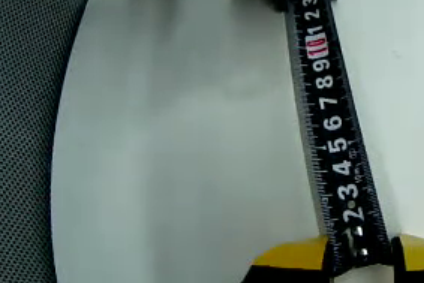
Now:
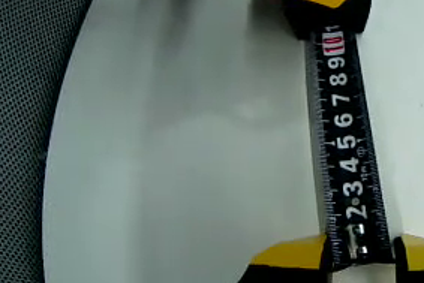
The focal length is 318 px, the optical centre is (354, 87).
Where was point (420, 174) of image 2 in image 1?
[403, 124]
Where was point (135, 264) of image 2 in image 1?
[140, 240]
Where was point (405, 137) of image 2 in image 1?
[386, 90]
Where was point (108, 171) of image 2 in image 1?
[111, 155]
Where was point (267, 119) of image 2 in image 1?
[256, 86]
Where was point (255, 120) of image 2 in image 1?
[245, 89]
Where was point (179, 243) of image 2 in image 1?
[180, 213]
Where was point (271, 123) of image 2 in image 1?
[260, 90]
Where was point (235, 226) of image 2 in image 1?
[232, 190]
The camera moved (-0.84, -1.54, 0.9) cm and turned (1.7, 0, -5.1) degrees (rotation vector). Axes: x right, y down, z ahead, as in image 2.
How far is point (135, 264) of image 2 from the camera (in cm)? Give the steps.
Match in image 1: (140, 240)
Lens distortion: too large to triangulate
Estimated depth ≈ 11.3 cm
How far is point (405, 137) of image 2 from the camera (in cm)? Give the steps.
Match in image 1: (386, 90)
Lens distortion: small
Corrected for the turn = (386, 90) rotated by (-1.7, 0, 5.1) degrees = (385, 102)
Disparity in y = 102 - 137 = -35 px
Pixels from centre = 102 - 87 = 15 px
Depth = (focal length · move down - pixels from centre · move ahead) / disparity = (318 · (-1.54) - 15 · 0.9) / (-35) = (-489.72 - 13.5) / (-35) = -503.22 / (-35) = 14.4 cm
